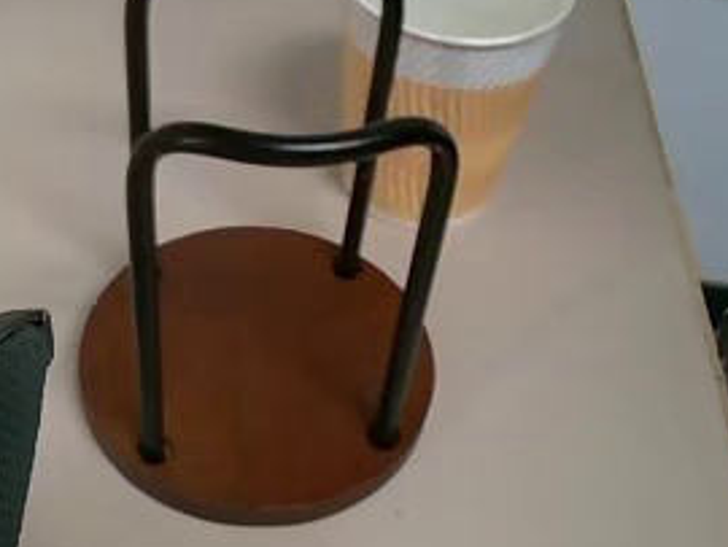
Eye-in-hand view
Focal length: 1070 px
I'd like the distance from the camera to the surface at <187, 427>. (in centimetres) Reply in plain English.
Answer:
The distance between the lens and the surface at <187, 427> is 29.5 cm.
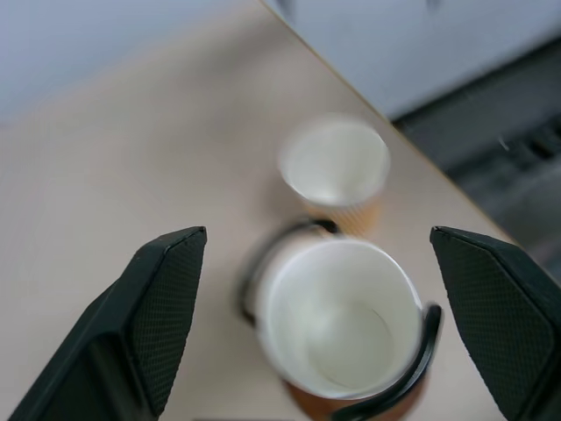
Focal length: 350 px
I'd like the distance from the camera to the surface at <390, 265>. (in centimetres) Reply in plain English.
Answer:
The distance between the lens and the surface at <390, 265> is 18.8 cm.
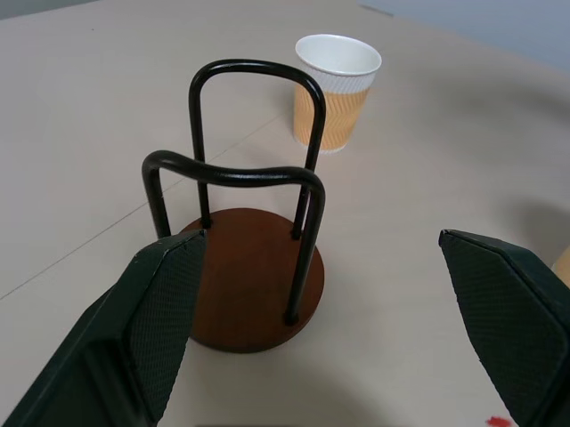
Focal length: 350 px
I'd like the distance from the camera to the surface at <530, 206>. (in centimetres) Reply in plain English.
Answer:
The distance between the lens and the surface at <530, 206> is 31.2 cm.
